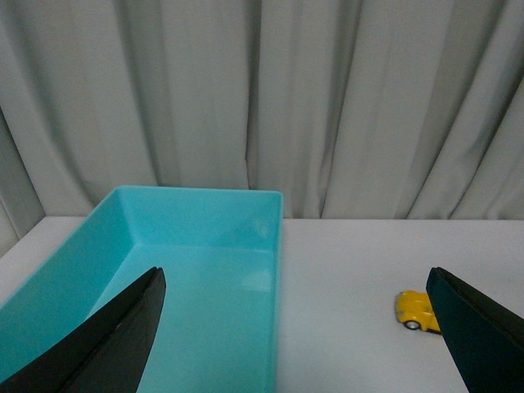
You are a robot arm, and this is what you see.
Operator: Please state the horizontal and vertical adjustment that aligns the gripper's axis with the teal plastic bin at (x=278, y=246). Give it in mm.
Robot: The alignment correction needed for the teal plastic bin at (x=278, y=246) in gripper coordinates is 10 millimetres right and 155 millimetres down.
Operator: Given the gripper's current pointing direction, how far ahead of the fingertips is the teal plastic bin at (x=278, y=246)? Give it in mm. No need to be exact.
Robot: The teal plastic bin at (x=278, y=246) is 212 millimetres ahead.
